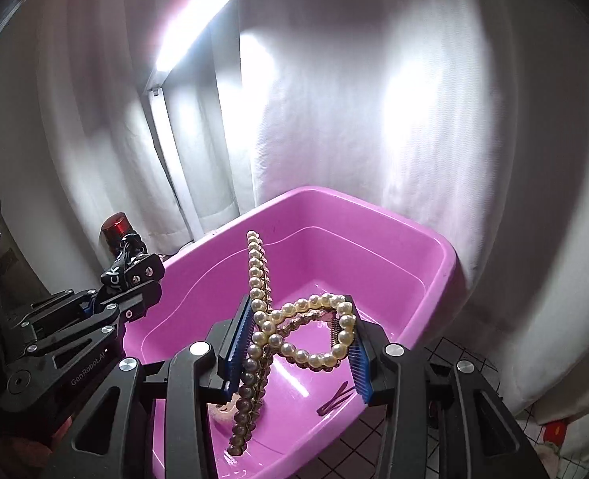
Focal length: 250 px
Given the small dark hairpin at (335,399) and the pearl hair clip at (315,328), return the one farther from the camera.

pearl hair clip

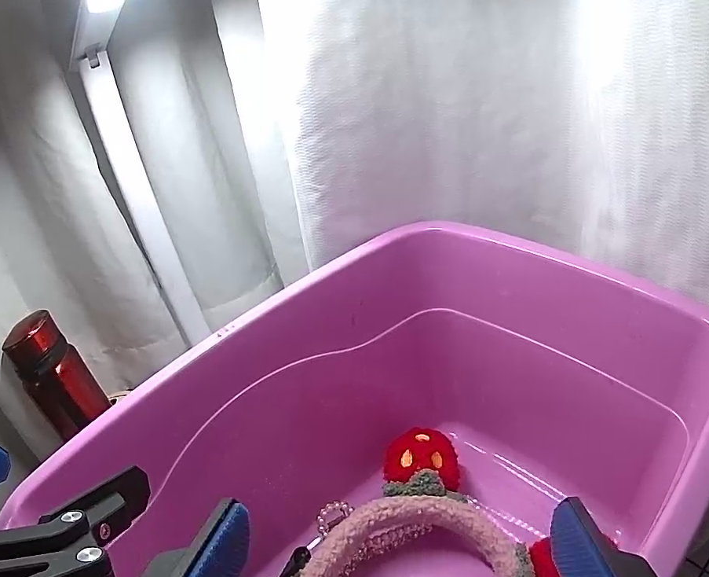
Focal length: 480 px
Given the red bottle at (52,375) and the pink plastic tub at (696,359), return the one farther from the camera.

red bottle

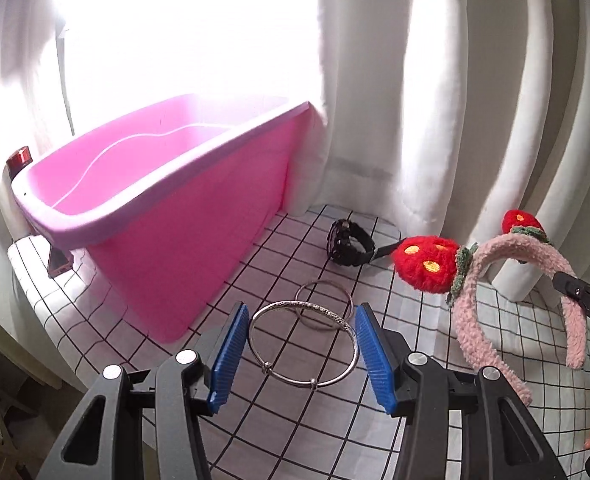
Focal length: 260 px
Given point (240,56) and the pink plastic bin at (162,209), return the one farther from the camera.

point (240,56)

